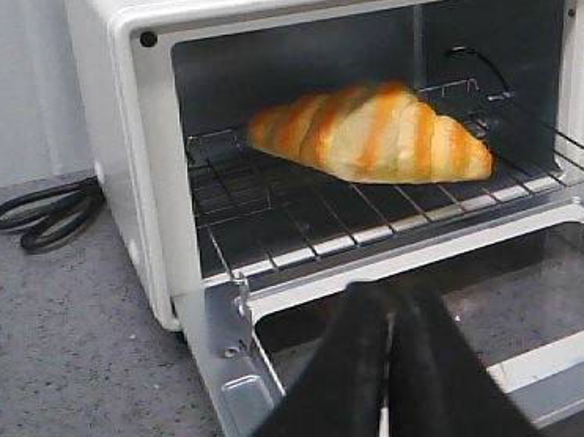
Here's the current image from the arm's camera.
longest side of the bread at x=362, y=132 (cm) = 13.8
the bread at x=362, y=132 aperture needed (cm) = 5.9
viewer distance to the bread at x=362, y=132 (cm) = 44.9
